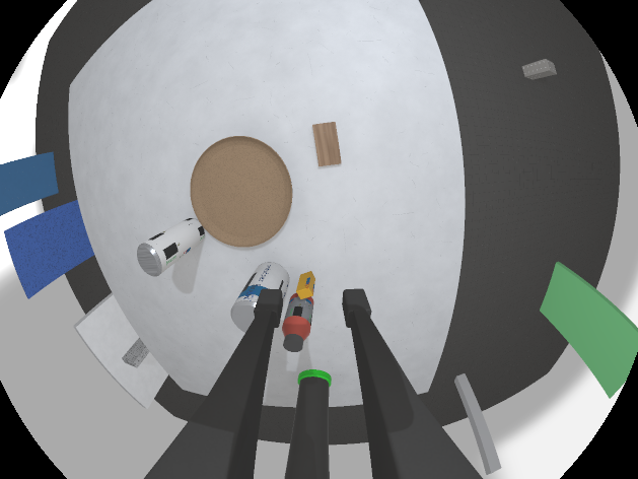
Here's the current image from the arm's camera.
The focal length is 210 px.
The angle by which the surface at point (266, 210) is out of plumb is 90 deg.
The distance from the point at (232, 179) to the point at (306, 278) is 20.4 centimetres.
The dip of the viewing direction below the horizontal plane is 69 deg.
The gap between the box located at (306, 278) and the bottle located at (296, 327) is 2.4 centimetres.
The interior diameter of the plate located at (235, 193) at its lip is 18.0 centimetres.
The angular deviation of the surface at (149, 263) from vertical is 90 deg.
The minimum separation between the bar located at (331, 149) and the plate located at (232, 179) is 4.5 centimetres.
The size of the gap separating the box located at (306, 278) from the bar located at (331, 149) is 17.6 centimetres.
